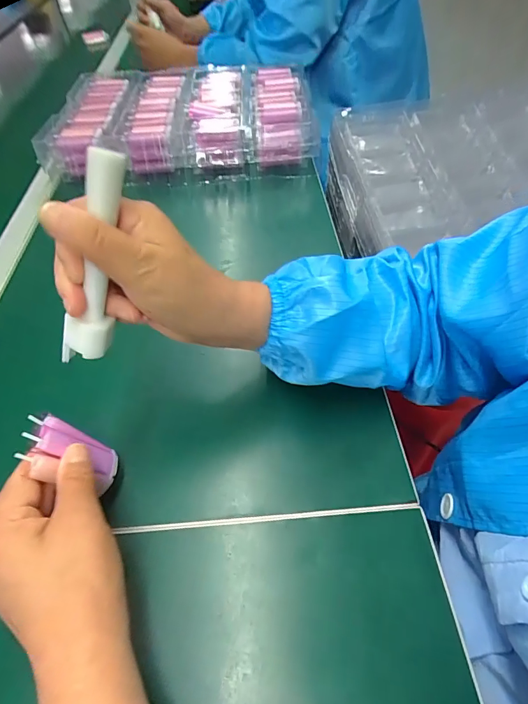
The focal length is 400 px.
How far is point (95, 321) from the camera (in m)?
0.224
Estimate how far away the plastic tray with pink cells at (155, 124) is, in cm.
66.1
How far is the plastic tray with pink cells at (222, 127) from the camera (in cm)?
65.4
